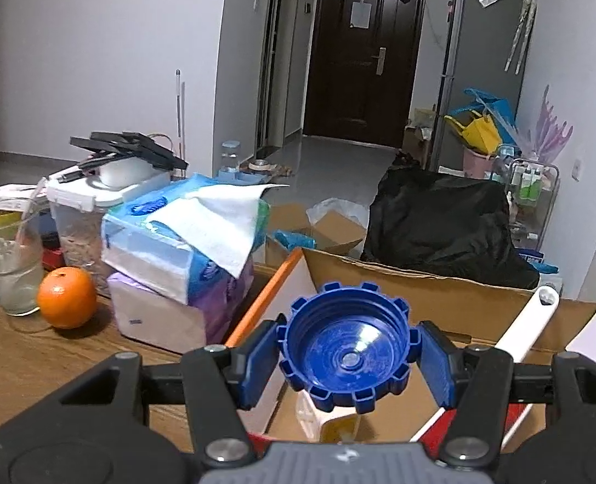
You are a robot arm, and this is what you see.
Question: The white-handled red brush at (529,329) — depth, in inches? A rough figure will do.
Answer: Depth: 12 inches.

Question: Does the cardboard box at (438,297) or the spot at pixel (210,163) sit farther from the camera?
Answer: Looks like the spot at pixel (210,163).

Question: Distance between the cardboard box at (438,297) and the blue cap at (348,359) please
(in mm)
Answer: Straight line: 273 millimetres.

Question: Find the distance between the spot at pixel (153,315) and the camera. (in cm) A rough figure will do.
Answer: It's about 35 centimetres away.

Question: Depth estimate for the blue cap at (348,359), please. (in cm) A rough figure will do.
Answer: I'd say 15 centimetres.

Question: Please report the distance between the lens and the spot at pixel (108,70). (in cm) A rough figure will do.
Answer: Estimated at 261 centimetres.

